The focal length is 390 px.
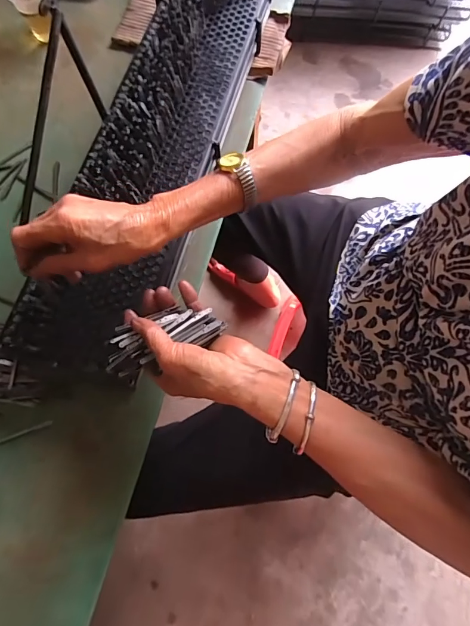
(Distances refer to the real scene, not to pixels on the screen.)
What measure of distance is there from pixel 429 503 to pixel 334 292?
28.9 centimetres

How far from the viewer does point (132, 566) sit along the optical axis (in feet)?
3.131

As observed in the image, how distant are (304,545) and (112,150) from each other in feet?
3.116

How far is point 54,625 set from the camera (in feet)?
1.384

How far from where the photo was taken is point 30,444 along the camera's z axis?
1.503 ft

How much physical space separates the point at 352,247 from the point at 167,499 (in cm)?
43.2

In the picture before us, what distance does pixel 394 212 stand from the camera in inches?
20.65

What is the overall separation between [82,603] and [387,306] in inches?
16.79

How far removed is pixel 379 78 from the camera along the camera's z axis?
133.3 centimetres

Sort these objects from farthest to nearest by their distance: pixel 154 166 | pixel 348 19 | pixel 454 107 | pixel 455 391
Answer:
pixel 348 19
pixel 154 166
pixel 455 391
pixel 454 107

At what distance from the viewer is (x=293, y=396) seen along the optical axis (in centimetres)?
32.8

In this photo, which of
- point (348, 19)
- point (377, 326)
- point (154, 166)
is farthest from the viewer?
point (348, 19)

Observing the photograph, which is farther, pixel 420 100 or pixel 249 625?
pixel 249 625

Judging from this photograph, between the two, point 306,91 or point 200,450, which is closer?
point 200,450

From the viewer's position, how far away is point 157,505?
56.8cm

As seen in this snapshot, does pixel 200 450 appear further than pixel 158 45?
Yes

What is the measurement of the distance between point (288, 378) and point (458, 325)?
135 mm

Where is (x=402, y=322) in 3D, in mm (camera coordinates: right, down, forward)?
(167, 7, 385)

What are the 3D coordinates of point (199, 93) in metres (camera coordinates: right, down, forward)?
(-0.047, -0.294, 0.490)

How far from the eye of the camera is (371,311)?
1.393 feet

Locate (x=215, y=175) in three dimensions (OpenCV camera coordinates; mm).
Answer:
(-19, -140, 377)

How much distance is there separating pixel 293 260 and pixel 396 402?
256 millimetres

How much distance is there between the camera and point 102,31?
61.3 cm
